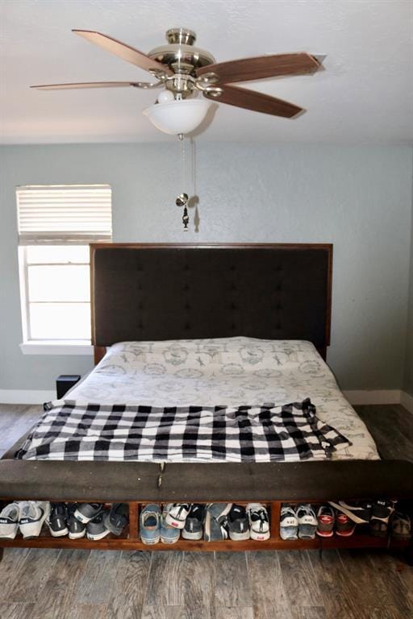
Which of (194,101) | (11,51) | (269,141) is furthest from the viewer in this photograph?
(269,141)

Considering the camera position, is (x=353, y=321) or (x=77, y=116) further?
(x=353, y=321)

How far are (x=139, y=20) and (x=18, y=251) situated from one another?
2.82 m

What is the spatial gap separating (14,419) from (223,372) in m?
1.74

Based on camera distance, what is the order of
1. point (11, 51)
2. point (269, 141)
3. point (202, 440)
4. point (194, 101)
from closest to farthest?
point (194, 101)
point (11, 51)
point (202, 440)
point (269, 141)

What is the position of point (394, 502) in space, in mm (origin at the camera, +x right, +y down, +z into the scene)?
(821, 842, 2143)

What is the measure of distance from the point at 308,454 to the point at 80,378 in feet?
7.53

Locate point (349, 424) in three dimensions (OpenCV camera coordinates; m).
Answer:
(0.76, 0.61, 2.60)

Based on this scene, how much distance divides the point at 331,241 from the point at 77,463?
2.80 metres

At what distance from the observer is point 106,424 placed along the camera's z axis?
2.54 metres

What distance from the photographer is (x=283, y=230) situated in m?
4.06

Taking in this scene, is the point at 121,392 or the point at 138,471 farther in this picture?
the point at 121,392

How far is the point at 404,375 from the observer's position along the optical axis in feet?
14.0

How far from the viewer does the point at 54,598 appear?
1.98m

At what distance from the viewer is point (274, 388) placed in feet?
10.5

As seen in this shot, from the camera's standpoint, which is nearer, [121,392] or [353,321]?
[121,392]

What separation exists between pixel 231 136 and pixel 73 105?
4.22ft

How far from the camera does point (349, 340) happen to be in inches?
165

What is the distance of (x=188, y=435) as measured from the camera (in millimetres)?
2406

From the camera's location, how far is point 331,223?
160 inches

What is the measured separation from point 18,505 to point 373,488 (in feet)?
5.10

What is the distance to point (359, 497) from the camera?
2.06 metres

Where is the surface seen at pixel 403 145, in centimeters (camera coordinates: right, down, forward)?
(158, -131, 393)
